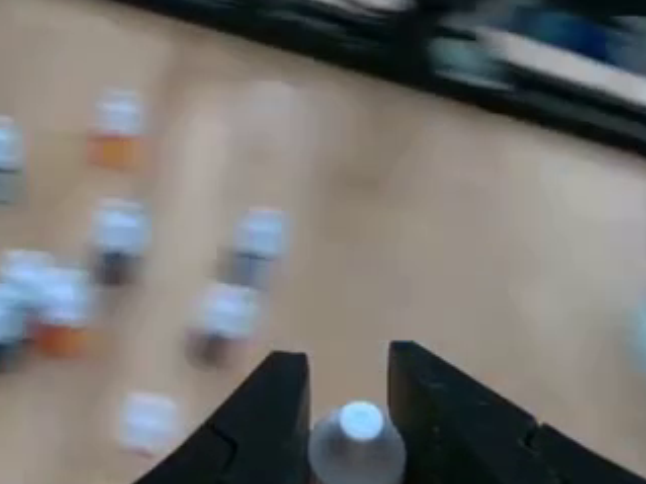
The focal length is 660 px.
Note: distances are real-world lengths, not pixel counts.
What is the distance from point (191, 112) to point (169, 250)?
0.133m

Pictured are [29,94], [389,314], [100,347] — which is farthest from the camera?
[29,94]

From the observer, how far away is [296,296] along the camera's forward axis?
1.181 feet

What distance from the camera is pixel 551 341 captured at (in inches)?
15.95

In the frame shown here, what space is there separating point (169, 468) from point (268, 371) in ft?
0.096

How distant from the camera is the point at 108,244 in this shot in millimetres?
306

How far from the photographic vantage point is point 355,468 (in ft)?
0.296

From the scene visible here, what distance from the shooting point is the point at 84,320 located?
0.997 ft

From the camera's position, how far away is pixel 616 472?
0.213ft

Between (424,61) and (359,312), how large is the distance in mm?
282

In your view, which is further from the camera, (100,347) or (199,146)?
(199,146)

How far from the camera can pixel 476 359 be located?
14.69 inches

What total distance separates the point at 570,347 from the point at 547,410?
0.059m

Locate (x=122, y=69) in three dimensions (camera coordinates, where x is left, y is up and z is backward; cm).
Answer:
(14.2, 12.1, -45.4)

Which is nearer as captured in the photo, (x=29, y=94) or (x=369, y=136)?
(x=29, y=94)

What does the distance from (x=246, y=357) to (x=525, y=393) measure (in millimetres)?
160

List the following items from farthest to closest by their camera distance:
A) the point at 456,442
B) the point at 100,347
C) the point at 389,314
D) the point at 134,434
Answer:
1. the point at 389,314
2. the point at 100,347
3. the point at 134,434
4. the point at 456,442

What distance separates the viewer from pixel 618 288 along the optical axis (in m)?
0.467

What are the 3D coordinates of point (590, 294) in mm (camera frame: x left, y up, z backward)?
(-179, -36, -451)

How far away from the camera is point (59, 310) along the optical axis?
26.7 centimetres

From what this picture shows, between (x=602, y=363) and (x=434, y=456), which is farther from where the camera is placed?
(x=602, y=363)

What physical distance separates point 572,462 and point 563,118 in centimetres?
57.8

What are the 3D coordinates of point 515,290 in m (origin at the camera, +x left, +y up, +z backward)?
(-0.123, -0.031, -0.427)
